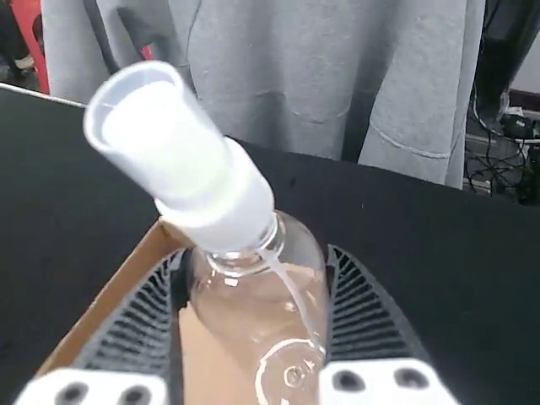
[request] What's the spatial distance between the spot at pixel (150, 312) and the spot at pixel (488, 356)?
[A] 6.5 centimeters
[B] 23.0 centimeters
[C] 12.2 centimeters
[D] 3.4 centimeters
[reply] B
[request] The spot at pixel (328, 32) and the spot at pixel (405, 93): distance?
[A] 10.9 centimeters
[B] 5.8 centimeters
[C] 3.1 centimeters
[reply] A
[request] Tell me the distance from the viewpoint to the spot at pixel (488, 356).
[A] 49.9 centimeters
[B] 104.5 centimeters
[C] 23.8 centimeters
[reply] C
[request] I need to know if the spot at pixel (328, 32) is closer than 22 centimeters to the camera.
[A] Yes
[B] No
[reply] B
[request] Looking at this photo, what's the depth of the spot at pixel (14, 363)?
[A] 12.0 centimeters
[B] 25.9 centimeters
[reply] B
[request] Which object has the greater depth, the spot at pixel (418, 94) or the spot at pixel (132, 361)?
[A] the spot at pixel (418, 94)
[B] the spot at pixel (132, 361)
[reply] A
